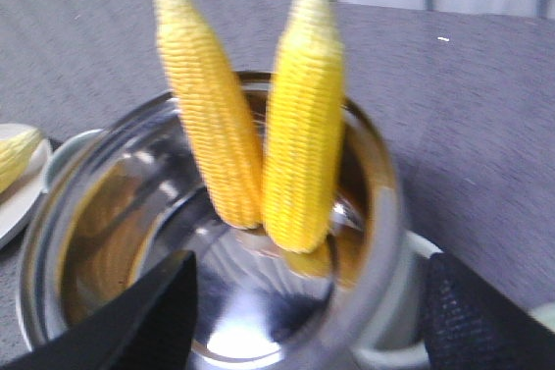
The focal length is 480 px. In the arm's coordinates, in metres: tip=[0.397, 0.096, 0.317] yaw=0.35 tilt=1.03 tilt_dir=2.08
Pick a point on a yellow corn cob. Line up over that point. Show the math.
Yellow corn cob: pixel (217, 117)
Spot straight below the gripper: below the picture
Gap right in the picture ~ -0.089 m
Gap up in the picture ~ 0.164 m
Picture right, in the arm's axes = (cos(yaw), sin(yaw)) = (cos(0.35), sin(0.35)) = (0.939, 0.343)
Picture up, in the arm's axes = (-sin(yaw), cos(yaw)) = (-0.343, 0.939)
Move = gap right * picture right + gap up * picture up = -0.089 * (0.939, 0.343) + 0.164 * (-0.343, 0.939) = (-0.140, 0.123) m
New position = tip + move = (0.397, 0.096) + (-0.140, 0.123) = (0.257, 0.219) m
Distance to move = sqrt((-0.140)**2 + 0.123**2) = 0.186 m
Lined up to begin with (within 0.02 m)? 0.186 >= 0.02, so no
